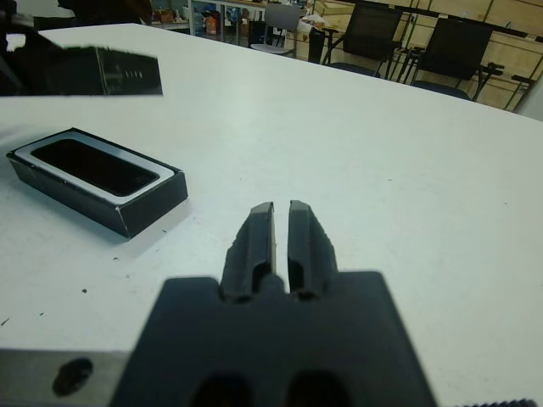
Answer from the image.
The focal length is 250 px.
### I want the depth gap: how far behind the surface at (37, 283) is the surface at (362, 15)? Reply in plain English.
Relative to the surface at (37, 283), the surface at (362, 15) is further back by 1.977m.

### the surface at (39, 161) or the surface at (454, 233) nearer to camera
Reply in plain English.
Between the surface at (39, 161) and the surface at (454, 233), the one closer to the camera is the surface at (39, 161).

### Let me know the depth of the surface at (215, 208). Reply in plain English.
The depth of the surface at (215, 208) is 0.172m.

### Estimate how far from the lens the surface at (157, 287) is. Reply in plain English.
The camera is separated from the surface at (157, 287) by 0.123m.

